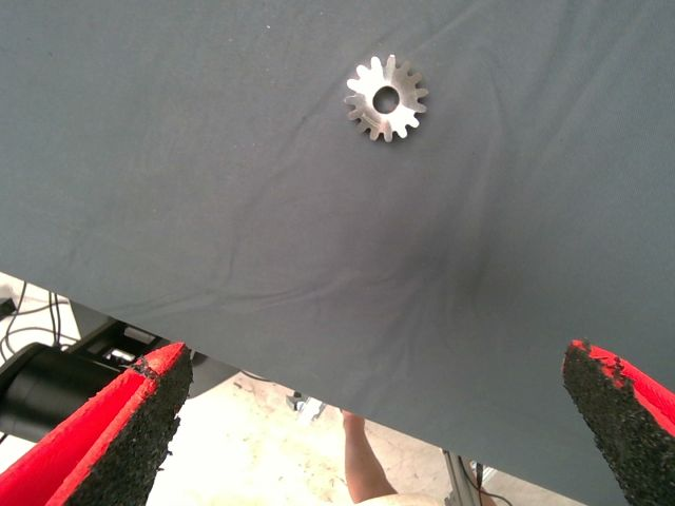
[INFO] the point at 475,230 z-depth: 0.318m
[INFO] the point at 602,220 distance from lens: 0.314m
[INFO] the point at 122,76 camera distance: 0.274m
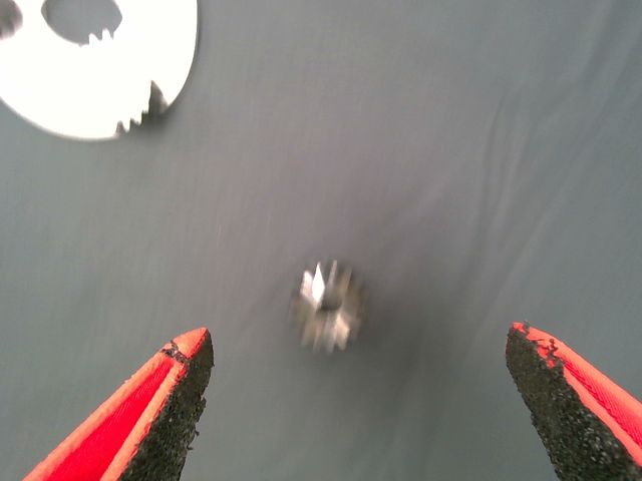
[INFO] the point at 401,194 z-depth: 0.282m
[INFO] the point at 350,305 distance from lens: 0.291m
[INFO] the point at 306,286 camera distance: 0.287m
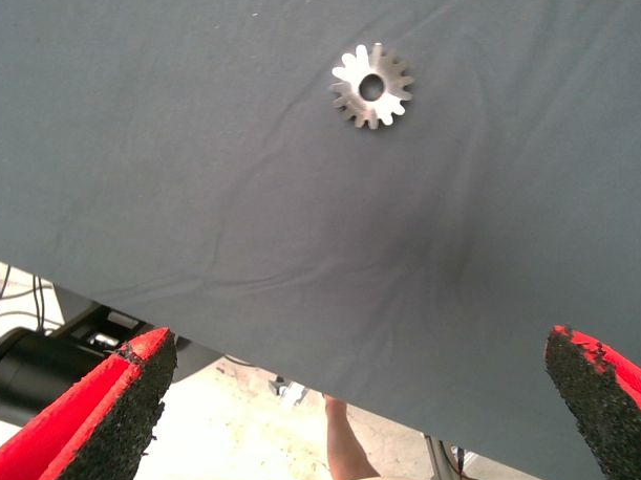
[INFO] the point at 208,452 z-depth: 1.704m
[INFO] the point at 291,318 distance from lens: 0.358m
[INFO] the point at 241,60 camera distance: 0.271m
